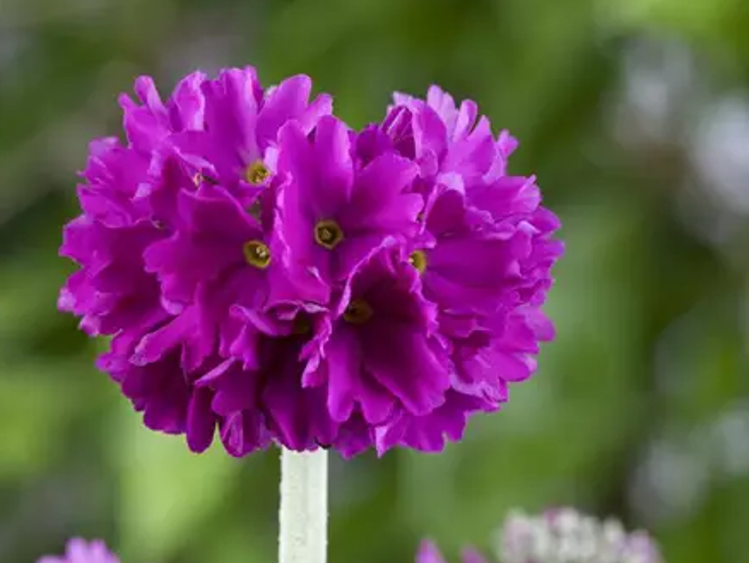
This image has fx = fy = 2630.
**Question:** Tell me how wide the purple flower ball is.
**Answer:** 58 mm

